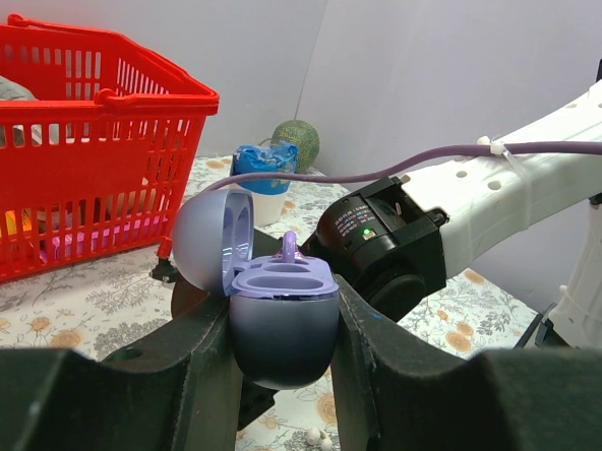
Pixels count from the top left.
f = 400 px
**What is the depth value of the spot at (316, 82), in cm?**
Seen from the camera, the spot at (316, 82) lies at a depth of 102.2 cm.

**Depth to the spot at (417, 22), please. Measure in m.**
Relative to the camera, the spot at (417, 22) sits at a depth of 0.823 m.

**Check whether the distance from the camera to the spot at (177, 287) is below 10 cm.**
No

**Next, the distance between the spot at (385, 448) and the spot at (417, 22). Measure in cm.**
Going straight from the spot at (385, 448) to the spot at (417, 22) covers 91.1 cm.

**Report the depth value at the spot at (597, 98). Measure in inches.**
Along the camera's viewing axis, the spot at (597, 98) is 10.8 in out.

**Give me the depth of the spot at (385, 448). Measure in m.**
The z-distance from the camera to the spot at (385, 448) is 0.062 m.

